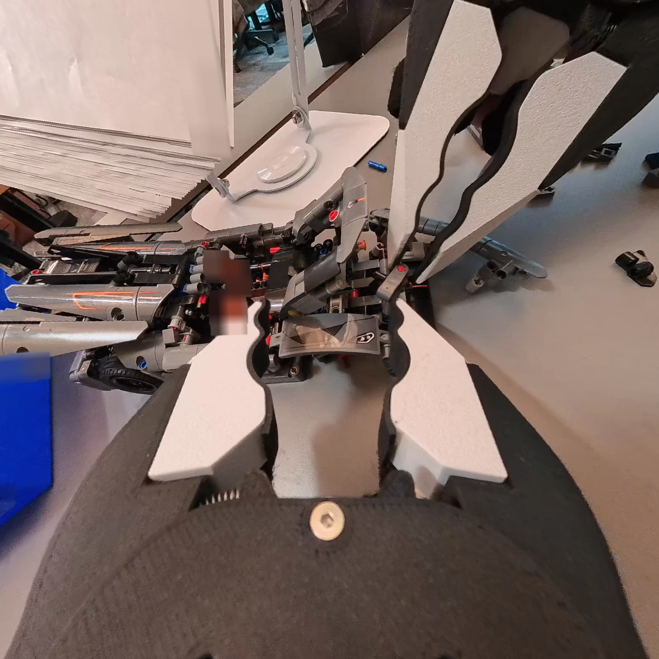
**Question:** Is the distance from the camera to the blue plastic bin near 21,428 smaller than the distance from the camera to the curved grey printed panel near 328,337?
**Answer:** No.

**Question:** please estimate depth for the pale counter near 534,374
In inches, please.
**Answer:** Approximately 5.9 in.

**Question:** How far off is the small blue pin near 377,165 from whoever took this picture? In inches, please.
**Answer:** Approximately 10.9 in.

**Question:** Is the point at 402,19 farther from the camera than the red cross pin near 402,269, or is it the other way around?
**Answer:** The point at 402,19.

